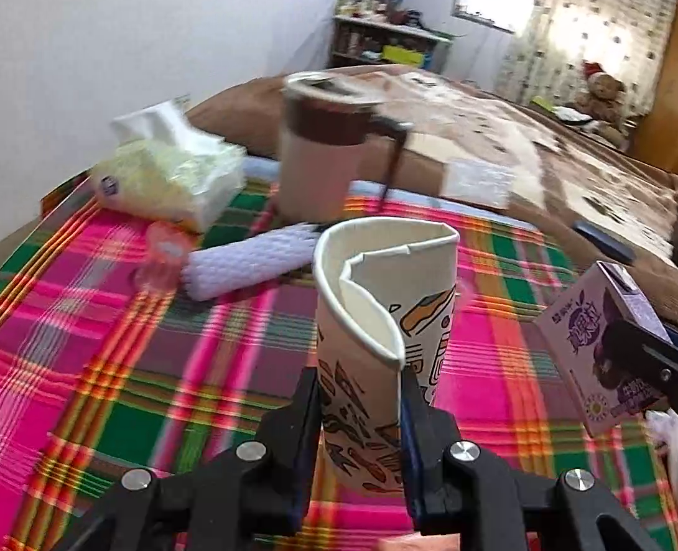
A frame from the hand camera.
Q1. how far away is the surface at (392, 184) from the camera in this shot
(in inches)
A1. About 13.5 inches.

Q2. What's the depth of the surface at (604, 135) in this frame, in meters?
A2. About 1.851 meters.

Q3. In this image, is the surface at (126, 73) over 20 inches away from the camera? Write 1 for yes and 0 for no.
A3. 1

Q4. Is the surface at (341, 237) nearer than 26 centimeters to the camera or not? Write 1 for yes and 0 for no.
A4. 1

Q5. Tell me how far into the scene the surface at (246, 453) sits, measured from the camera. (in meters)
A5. Its depth is about 0.075 meters.

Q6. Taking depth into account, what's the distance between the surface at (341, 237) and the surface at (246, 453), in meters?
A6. ~0.066 meters

